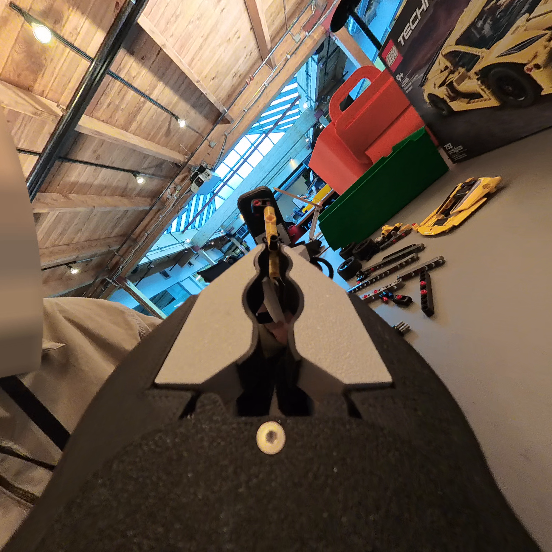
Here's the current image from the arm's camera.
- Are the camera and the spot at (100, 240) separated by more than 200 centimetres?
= yep
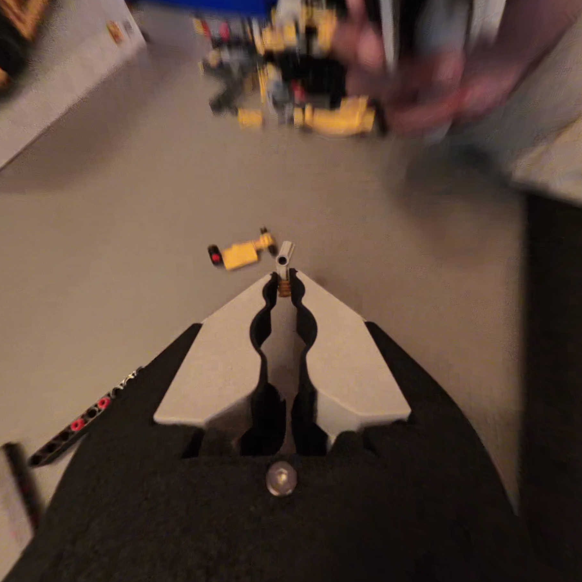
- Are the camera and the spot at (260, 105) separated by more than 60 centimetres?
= nope
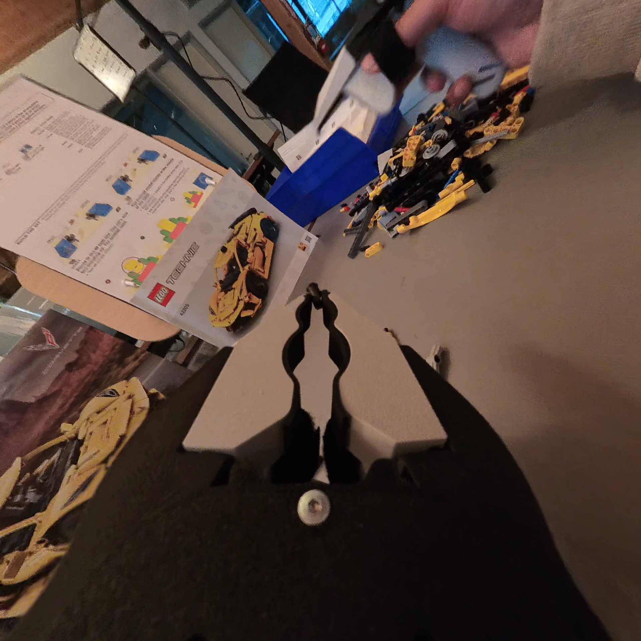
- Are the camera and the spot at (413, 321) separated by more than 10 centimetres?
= yep
